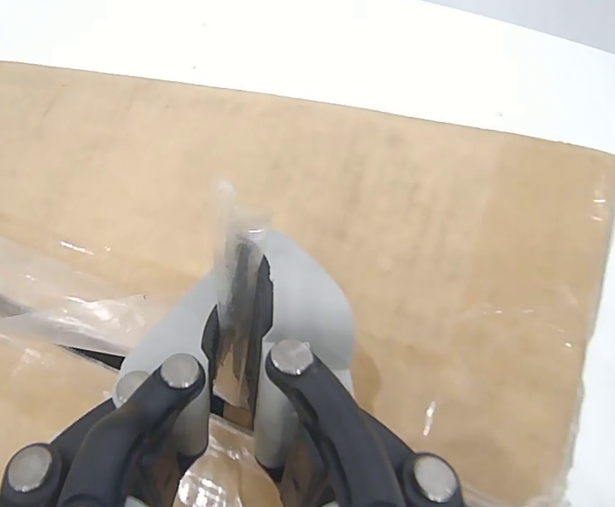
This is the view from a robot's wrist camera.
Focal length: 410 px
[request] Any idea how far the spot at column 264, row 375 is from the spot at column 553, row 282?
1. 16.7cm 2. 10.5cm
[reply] 2
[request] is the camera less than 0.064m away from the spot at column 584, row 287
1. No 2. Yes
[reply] 1
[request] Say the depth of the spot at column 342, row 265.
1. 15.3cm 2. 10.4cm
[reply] 1
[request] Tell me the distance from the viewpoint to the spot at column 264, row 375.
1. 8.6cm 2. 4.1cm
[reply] 1
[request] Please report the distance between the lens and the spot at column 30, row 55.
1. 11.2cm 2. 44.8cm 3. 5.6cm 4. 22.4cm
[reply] 2
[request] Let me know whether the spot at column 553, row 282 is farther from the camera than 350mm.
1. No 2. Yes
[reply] 1
